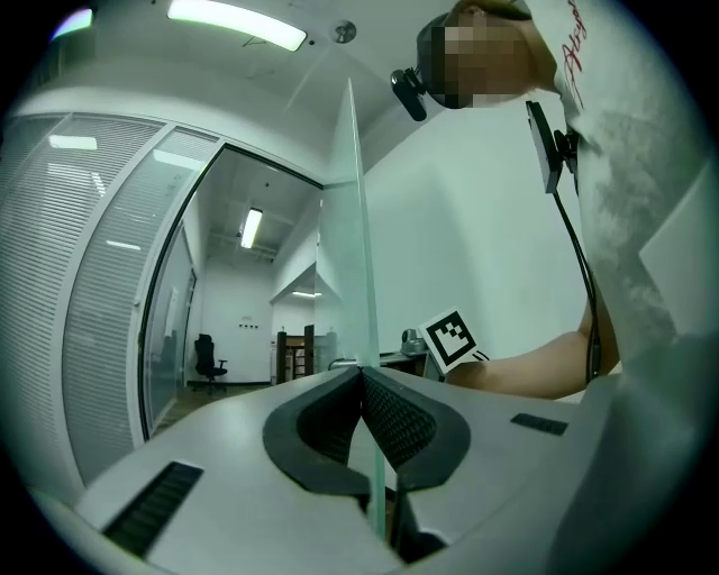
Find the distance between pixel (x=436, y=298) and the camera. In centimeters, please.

72.6 centimeters

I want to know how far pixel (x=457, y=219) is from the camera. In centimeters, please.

70.3 centimeters

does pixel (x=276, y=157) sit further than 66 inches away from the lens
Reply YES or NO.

NO

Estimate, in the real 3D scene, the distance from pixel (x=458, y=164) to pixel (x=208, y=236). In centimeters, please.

438.2 centimeters

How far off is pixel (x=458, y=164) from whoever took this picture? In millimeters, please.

717 millimeters

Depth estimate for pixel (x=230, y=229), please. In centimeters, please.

311.1 centimeters

